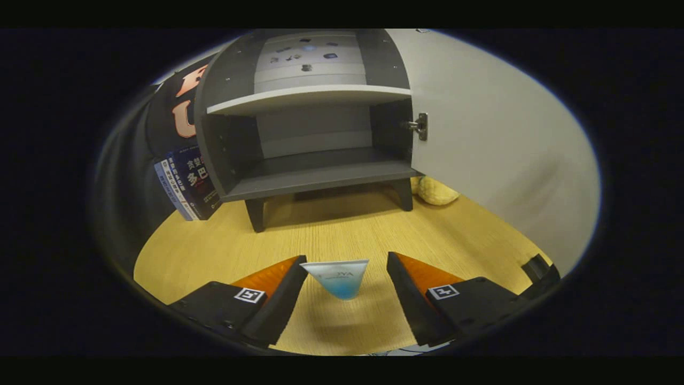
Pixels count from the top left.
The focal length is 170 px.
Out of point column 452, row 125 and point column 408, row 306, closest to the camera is point column 408, row 306.
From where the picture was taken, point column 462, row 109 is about 16cm away.
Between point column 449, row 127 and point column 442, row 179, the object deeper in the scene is point column 442, row 179.
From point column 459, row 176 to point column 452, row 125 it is 8cm.
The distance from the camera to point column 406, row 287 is 9cm.
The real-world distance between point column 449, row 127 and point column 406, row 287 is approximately 23cm.
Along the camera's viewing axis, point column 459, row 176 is 20cm out.
